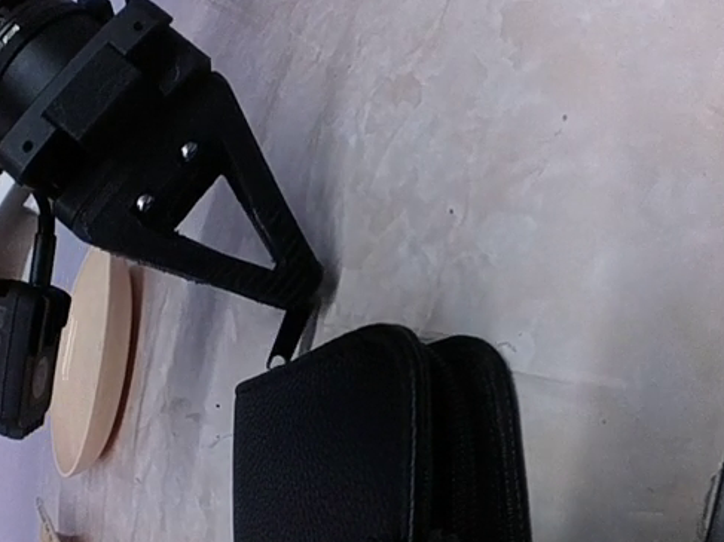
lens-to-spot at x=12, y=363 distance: 15 centimeters
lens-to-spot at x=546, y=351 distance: 12 centimeters
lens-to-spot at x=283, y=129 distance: 26 centimeters
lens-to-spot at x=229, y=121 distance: 16 centimeters
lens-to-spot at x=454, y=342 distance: 14 centimeters
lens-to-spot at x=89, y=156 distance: 14 centimeters
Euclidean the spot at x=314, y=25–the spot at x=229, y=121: 14 centimeters
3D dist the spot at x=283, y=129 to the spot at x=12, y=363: 17 centimeters
